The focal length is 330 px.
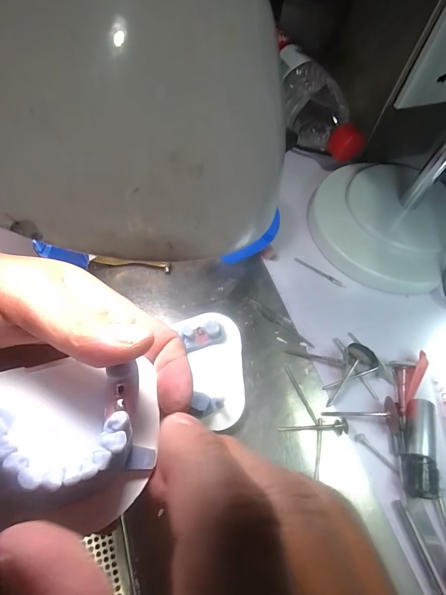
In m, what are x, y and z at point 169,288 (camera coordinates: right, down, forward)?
(-0.044, -0.008, 0.268)

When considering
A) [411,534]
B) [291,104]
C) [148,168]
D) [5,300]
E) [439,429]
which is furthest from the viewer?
[291,104]

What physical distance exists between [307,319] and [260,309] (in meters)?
0.039

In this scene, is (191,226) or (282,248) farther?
(282,248)

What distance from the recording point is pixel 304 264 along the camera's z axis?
29.4 cm

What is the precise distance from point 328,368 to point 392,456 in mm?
68

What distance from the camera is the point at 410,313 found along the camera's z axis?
11.12 inches

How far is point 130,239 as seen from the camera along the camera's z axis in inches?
3.20

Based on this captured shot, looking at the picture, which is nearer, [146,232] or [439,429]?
[146,232]

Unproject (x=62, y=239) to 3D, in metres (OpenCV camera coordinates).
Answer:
(-0.039, -0.014, 0.079)

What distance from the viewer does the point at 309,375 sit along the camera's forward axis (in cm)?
24.4

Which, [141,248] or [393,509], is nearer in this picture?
[141,248]

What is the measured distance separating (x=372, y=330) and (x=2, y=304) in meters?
0.255

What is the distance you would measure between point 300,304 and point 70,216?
0.734 ft

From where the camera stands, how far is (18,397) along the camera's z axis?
13.3 cm

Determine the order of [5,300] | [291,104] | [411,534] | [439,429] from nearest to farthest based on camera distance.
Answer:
[5,300], [411,534], [439,429], [291,104]

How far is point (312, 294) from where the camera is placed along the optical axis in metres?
0.281

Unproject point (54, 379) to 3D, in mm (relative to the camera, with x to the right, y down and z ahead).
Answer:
(-74, 36, 141)

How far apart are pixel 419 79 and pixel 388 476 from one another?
0.319 meters

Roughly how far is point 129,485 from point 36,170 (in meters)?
0.116

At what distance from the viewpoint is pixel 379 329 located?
273mm

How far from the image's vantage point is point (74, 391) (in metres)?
0.141

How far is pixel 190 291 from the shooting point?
0.268 m
